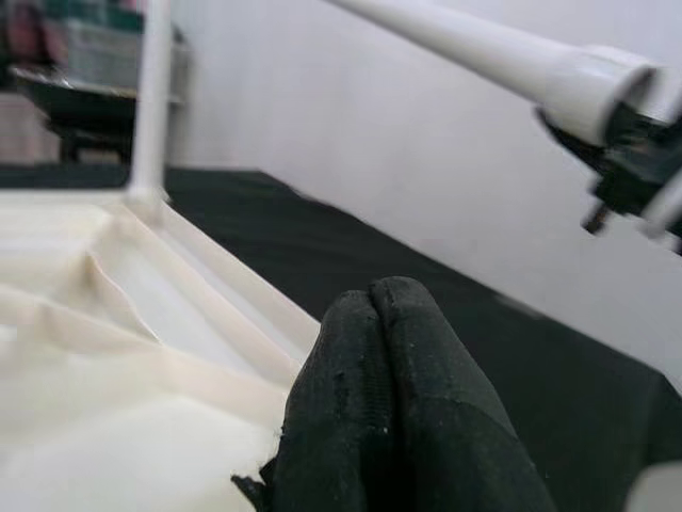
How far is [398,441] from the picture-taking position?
0.061 metres

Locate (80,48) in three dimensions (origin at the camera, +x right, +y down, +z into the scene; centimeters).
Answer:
(-64.0, -52.6, 107.2)

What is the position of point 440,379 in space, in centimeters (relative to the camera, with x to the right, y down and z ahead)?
(1.5, 1.8, 6.4)

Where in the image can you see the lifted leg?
[512,65]

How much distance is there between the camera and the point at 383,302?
0.278 ft

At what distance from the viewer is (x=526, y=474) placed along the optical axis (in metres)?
0.058

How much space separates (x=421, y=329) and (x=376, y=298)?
0.054 ft

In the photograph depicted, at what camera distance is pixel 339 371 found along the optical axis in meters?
0.066

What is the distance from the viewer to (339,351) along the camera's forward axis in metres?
0.070

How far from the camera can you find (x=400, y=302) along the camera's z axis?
8.2cm

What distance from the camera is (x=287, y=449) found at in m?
0.062

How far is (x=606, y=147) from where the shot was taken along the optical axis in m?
0.264
